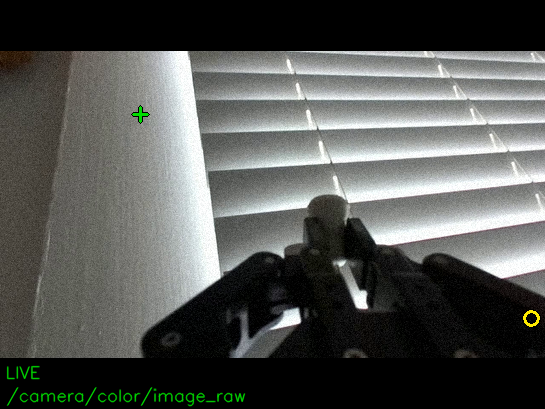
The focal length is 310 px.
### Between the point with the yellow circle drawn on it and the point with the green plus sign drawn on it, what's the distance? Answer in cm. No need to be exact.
distance from the point with the yellow circle drawn on it to the point with the green plus sign drawn on it is roughly 34 cm

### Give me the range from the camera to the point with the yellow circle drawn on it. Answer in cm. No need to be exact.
Looking through the camera, the point with the yellow circle drawn on it is about 9 cm away.

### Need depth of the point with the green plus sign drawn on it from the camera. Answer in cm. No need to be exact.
The point with the green plus sign drawn on it sits 33 cm from the camera.

